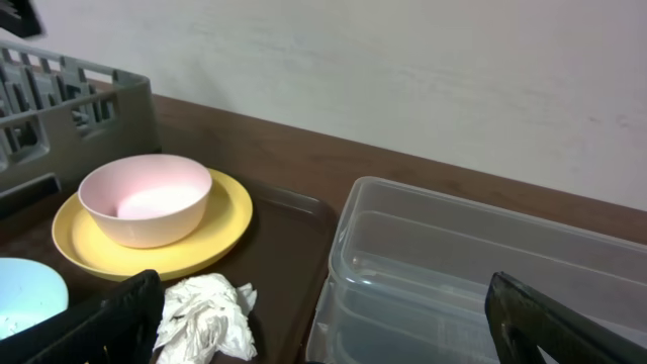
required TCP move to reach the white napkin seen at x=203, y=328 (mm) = 82 left, 116 down, 91 forward
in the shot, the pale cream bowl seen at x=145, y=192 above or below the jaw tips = above
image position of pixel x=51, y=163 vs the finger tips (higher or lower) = higher
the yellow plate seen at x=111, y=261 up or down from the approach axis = down
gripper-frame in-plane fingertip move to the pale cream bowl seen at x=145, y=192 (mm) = 196 left, 91 down
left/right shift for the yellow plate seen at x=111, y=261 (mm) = 187 left
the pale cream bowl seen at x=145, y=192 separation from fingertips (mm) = 330
